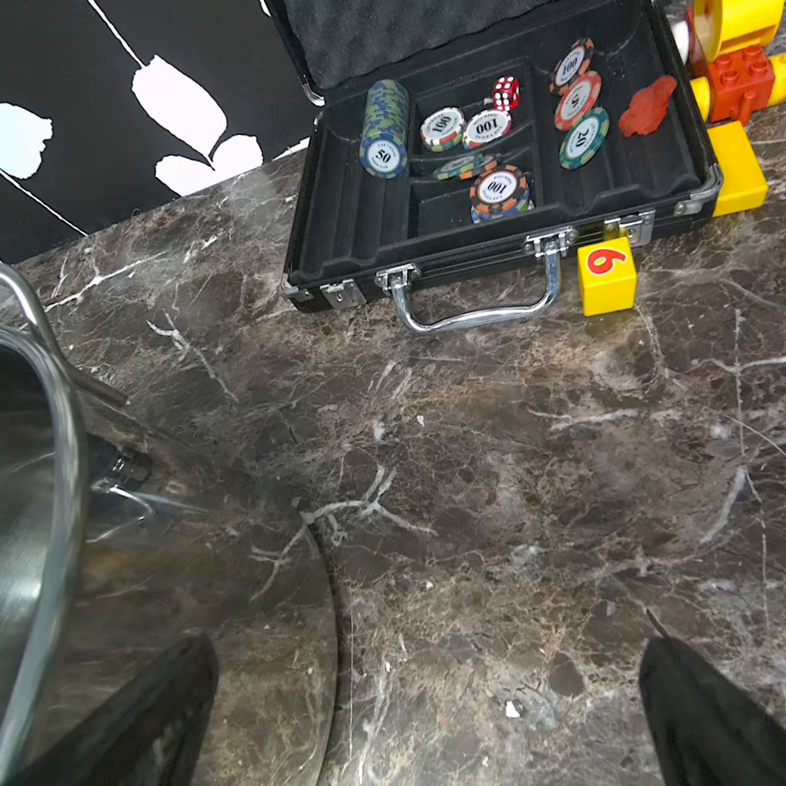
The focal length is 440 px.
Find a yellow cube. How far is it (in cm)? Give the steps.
Position in the image: (605, 260)
Endpoints: (579, 280), (635, 270)
Size in pixels = sqrt((635 - 579)**2 + (280 - 270)**2) = 57 px
Real size ~ 3.0 cm
Depth = focal length * real size / size in pixels = 440 * 3.0 / 57 = 23.2 cm
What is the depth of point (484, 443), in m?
0.264
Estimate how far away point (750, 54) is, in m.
0.263
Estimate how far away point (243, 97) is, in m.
0.448
